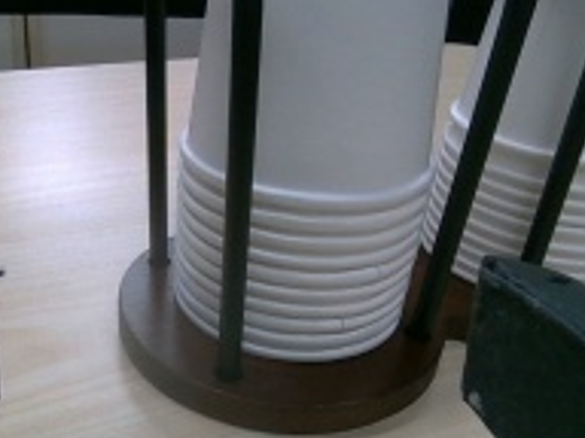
how far away is the surface at (x=59, y=323) from the camera in this shot
Answer:
21.6 centimetres.
Give an estimate of the distance between the surface at (x=455, y=357) and the surface at (x=553, y=4).
Answer:
11.2 centimetres.
What is the Euclidean distance between the surface at (x=556, y=281) and the surface at (x=59, y=323)?
Answer:
16.7 centimetres.
How far does the surface at (x=553, y=4) lie from the point of view of this shot?
Answer:
21.4 centimetres.
From where this photo was taken, how far away is the surface at (x=556, y=153)?
Answer:
21.4 centimetres.
Estimate how far the surface at (x=577, y=351) lies from the surface at (x=114, y=412) in the physical scene.
Answer:
13.7 centimetres.
From the camera, how far is the surface at (x=455, y=357)?
Answer:
22.9 centimetres.
